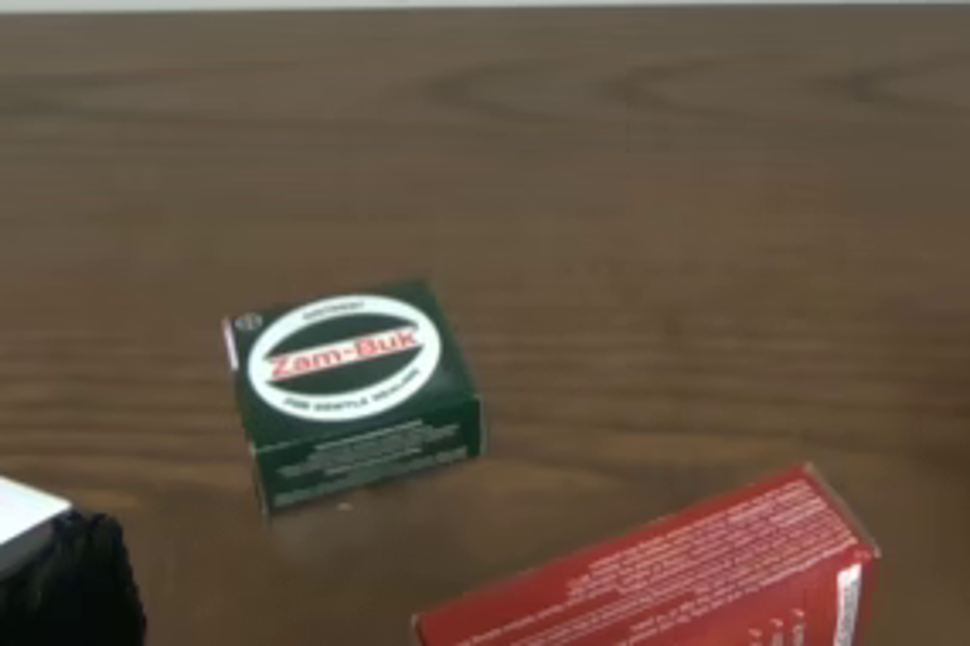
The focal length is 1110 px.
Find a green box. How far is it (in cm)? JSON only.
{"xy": [359, 396], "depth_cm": 31.3}
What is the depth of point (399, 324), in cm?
33.8
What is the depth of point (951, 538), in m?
0.307
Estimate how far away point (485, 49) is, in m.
0.569
